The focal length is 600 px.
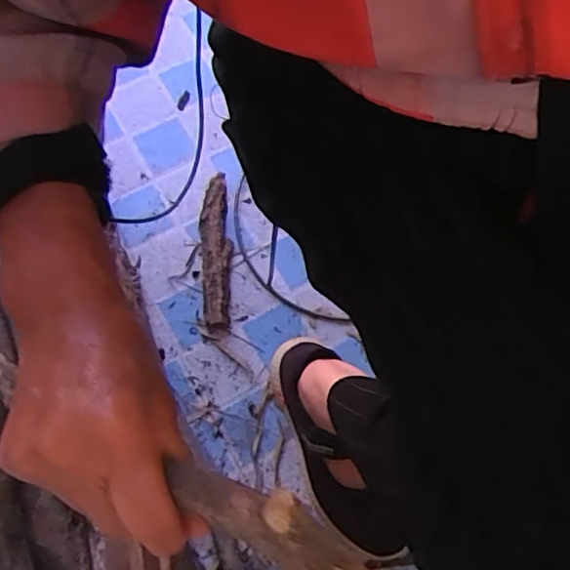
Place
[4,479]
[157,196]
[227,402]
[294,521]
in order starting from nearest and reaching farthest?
[294,521] → [4,479] → [227,402] → [157,196]

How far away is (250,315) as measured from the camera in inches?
28.37

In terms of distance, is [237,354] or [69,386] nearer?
[69,386]

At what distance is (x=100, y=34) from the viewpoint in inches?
12.48

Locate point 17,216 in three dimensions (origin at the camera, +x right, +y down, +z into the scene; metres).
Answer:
(-0.123, -0.032, 0.273)

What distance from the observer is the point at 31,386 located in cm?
24.9

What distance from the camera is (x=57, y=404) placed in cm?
23.3

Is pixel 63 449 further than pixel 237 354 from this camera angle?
No

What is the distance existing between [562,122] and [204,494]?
0.763ft

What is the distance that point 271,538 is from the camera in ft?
0.67

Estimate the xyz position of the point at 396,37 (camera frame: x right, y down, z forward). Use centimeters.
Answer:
(4.7, -10.4, 25.0)

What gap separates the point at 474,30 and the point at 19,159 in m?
0.21

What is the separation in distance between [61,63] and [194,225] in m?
0.46

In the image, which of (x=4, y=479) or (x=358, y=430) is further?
(x=4, y=479)

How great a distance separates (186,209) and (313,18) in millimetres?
530

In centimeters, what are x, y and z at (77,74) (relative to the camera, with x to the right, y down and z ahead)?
(-10.5, -10.7, 30.3)

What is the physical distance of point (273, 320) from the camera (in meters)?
0.72

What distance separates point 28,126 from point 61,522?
16.43 inches

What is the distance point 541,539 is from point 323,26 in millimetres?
437

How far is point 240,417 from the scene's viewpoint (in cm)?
67.8

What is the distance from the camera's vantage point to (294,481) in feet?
2.15

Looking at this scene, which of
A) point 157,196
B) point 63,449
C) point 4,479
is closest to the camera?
point 63,449

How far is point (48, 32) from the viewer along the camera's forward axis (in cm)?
29.7
